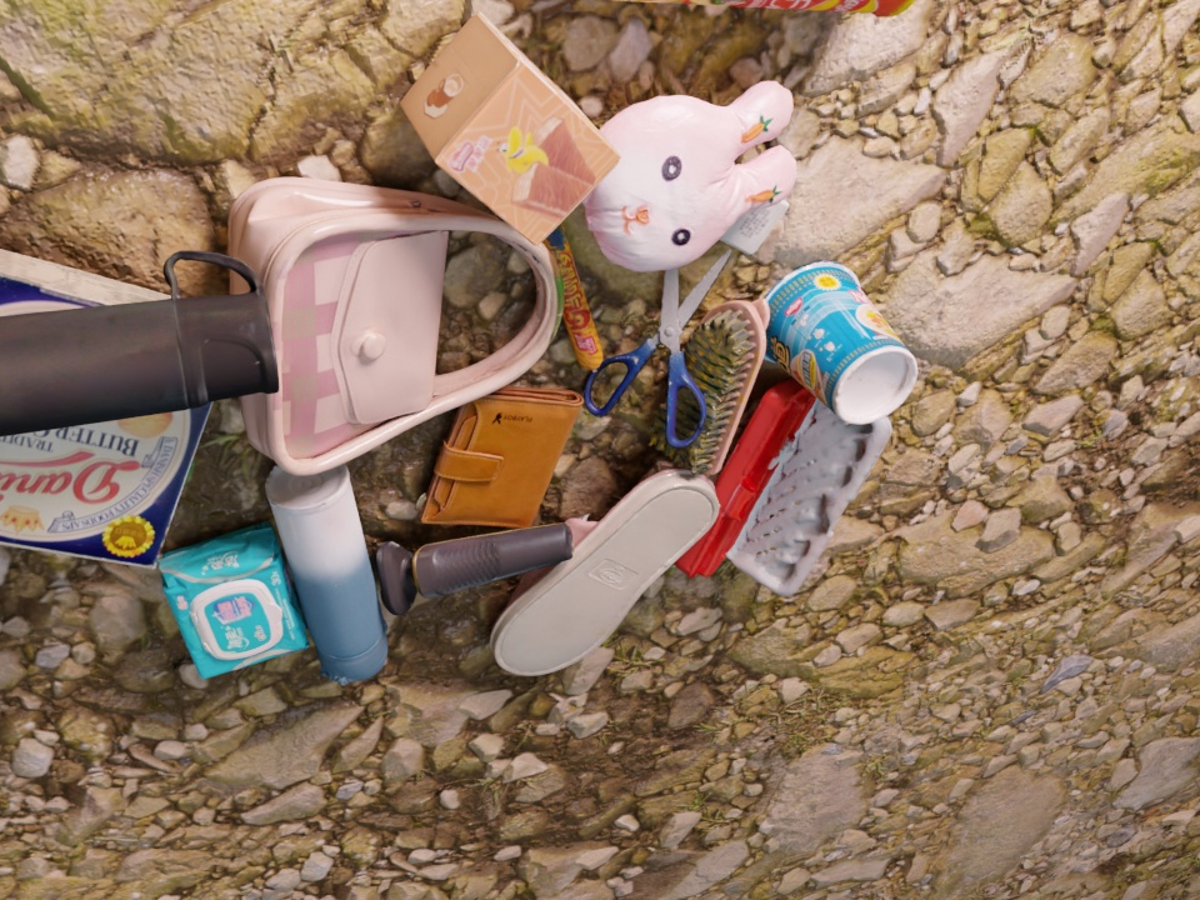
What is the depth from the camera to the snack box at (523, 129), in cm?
71.2
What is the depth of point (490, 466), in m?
0.901
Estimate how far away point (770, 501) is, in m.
0.942
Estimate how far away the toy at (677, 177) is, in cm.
76.7
